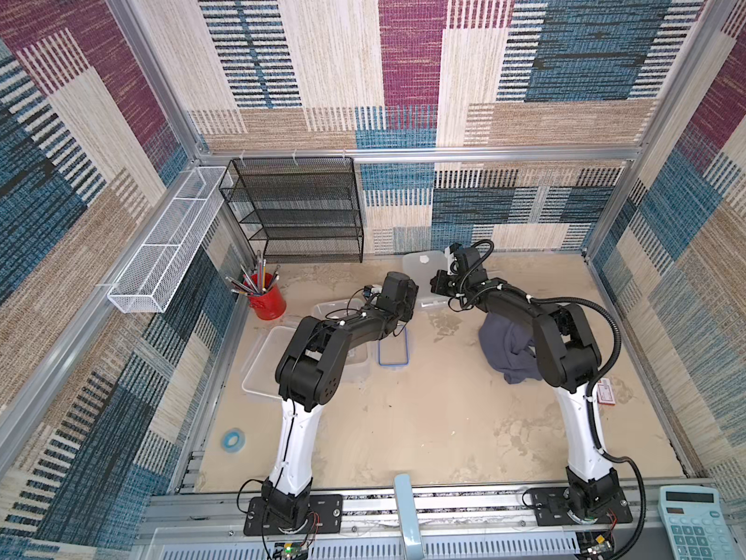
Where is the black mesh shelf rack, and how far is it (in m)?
(294, 206), 1.112 m
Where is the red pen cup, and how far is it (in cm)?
(266, 297), 101.3 cm
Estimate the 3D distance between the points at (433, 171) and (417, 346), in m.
0.506
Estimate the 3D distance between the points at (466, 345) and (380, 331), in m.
0.338
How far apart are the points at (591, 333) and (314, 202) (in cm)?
85.7
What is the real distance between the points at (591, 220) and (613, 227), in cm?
7.2
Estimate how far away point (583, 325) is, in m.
0.617
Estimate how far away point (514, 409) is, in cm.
89.2
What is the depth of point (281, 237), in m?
1.169
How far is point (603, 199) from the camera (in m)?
1.103
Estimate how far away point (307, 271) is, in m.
1.196
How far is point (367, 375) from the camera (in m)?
0.953
